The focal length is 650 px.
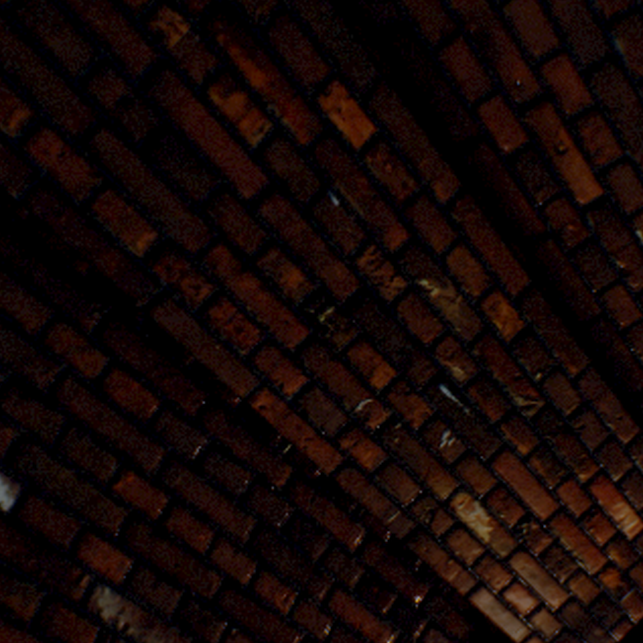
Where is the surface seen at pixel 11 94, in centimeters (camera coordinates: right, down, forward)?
(-64, -46, 141)

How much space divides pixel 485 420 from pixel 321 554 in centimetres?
66

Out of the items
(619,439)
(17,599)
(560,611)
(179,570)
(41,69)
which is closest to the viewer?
(41,69)

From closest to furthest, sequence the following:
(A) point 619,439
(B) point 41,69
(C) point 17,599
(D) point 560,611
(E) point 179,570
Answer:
(B) point 41,69 → (C) point 17,599 → (E) point 179,570 → (A) point 619,439 → (D) point 560,611

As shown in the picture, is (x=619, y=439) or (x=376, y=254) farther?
(x=619, y=439)

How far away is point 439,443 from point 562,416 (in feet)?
1.37

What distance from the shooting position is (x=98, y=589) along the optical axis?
1.66 metres

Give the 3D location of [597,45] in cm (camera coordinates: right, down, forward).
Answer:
(70, -69, 168)

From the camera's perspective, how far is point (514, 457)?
1.98m

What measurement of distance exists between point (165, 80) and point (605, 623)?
7.57ft

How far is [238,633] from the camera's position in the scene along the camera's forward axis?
185cm

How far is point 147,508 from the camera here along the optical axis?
1732mm

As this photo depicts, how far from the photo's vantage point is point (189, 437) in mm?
1772

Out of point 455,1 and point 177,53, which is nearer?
point 177,53

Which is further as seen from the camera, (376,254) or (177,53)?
(376,254)

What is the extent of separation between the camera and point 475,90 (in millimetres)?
1721

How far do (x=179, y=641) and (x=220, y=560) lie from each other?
0.24 m

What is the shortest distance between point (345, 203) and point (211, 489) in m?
0.87

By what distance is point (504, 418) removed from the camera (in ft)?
6.35

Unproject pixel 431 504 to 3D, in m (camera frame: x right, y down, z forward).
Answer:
(0.34, 0.57, 1.95)

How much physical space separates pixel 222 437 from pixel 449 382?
67 cm

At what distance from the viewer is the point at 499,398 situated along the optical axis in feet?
6.28

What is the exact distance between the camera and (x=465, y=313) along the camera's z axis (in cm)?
181
